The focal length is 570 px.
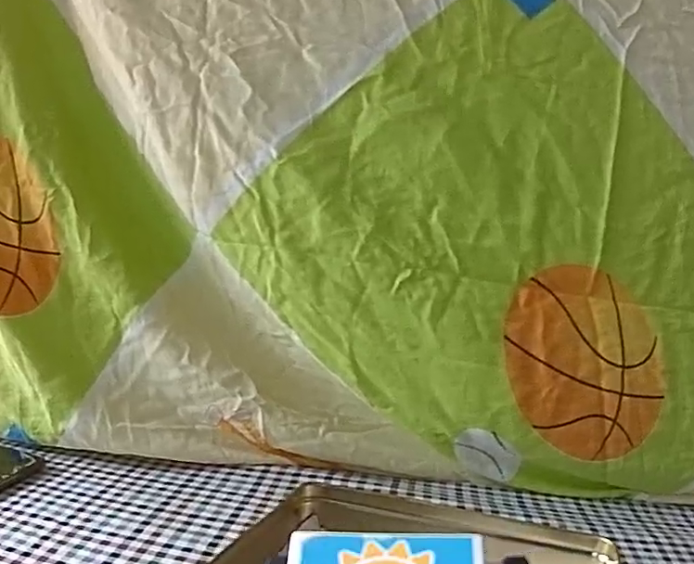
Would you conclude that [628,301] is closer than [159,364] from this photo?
Yes

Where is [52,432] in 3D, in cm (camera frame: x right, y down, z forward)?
(-26.1, 11.6, 43.9)

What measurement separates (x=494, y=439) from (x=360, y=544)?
1.221 feet

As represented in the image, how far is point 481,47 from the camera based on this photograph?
0.42 m

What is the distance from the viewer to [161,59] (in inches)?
16.75

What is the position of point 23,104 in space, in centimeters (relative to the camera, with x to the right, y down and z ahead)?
(-28.4, -17.5, 43.2)

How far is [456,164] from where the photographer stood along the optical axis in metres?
0.42

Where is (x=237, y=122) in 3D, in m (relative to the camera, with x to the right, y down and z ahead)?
(-0.085, -0.127, 0.427)

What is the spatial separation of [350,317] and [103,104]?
28.4cm

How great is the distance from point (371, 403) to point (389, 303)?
86 mm

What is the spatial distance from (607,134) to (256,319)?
12.66 inches

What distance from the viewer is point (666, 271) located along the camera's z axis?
421mm

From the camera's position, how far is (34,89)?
0.43 m

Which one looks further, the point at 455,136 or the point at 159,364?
the point at 159,364

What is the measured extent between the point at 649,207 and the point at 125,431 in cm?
47.7

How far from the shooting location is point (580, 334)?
0.42 meters

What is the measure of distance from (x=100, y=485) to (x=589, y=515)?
41.1 centimetres

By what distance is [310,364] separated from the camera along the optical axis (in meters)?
0.45

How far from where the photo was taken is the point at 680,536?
38.1 centimetres

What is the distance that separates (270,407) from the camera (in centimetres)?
46.1
